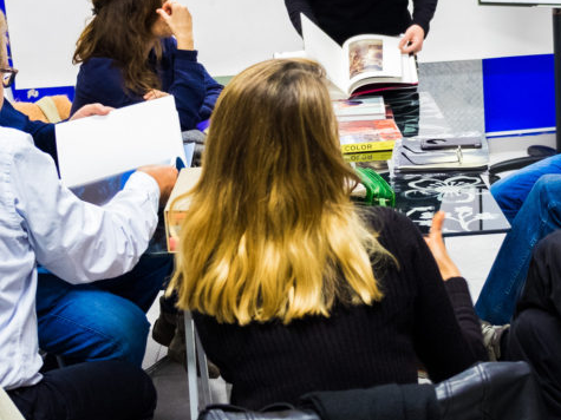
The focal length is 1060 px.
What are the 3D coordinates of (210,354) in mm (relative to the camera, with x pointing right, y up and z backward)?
(-109, -230, -1725)

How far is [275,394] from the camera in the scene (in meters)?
1.62

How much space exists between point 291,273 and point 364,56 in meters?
1.69

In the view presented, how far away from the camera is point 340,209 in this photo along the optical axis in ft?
5.45

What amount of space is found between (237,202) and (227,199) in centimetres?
2

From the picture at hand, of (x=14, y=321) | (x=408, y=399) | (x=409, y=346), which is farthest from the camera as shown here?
(x=14, y=321)

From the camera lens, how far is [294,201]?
1645 millimetres

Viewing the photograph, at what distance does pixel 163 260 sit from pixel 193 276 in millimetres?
1009

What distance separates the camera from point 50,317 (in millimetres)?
2386

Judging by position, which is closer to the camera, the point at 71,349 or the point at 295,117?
the point at 295,117

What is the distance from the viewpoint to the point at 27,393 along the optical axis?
1.99 meters

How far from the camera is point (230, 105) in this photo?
166 cm

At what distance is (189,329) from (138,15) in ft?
3.39

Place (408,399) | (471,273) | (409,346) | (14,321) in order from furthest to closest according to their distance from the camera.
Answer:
1. (471,273)
2. (14,321)
3. (409,346)
4. (408,399)

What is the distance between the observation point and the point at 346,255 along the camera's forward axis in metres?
1.60

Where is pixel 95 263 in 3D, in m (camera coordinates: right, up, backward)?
(-0.35, -0.10, -2.09)

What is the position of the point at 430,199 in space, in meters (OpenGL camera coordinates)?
(0.34, 0.02, -2.41)

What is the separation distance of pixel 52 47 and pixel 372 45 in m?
2.37

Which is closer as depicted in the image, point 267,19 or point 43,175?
point 43,175

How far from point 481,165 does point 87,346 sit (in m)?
1.02

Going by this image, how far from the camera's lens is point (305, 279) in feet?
5.23

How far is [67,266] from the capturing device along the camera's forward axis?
2079mm

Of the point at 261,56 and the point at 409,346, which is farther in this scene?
the point at 261,56
